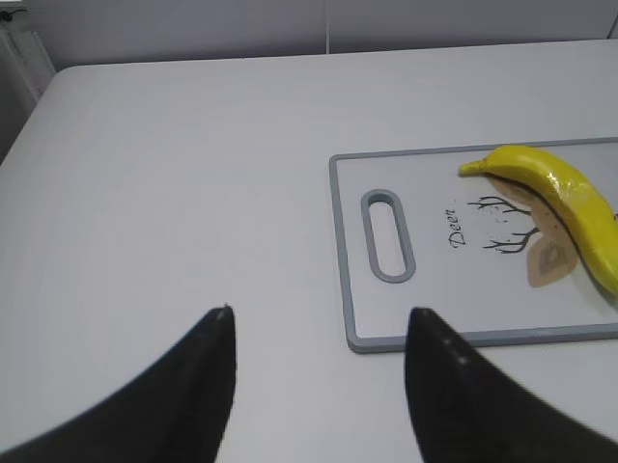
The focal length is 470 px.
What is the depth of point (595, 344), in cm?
37.4
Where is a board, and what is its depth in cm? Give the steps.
Location: (488, 258)
Edge pixels: (338, 255), (571, 240)
Apparent span = √((571 - 338)² + (255 - 240)²) = 233 px
Real span ≈ 21.0 cm
Depth = focal length · real span / apparent span = 470 · 21.0 / 233 = 42.4 cm
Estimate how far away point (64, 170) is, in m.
0.552
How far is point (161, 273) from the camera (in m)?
0.443
